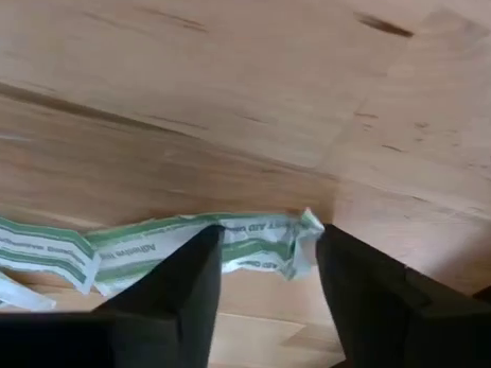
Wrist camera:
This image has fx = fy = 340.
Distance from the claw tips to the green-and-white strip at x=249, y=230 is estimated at 0.01 m.
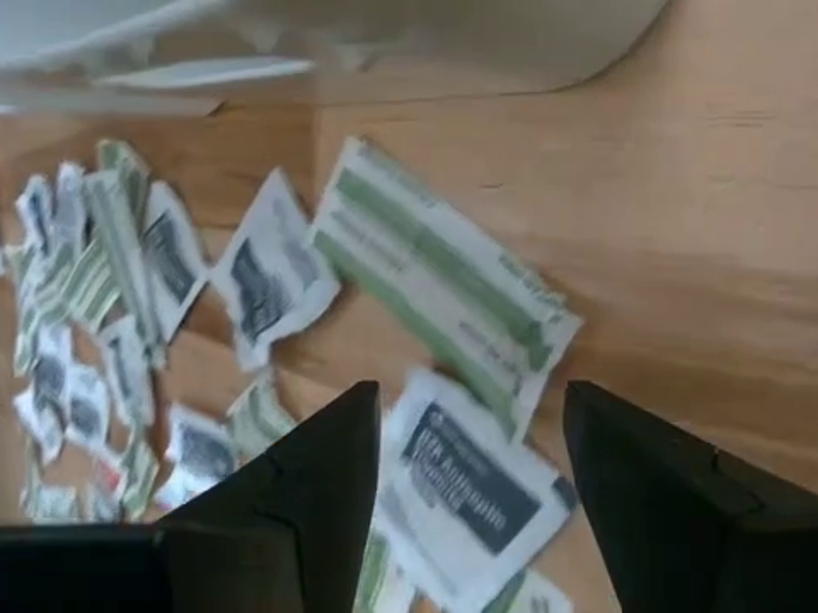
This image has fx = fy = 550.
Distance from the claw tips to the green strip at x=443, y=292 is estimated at 0.04 m.
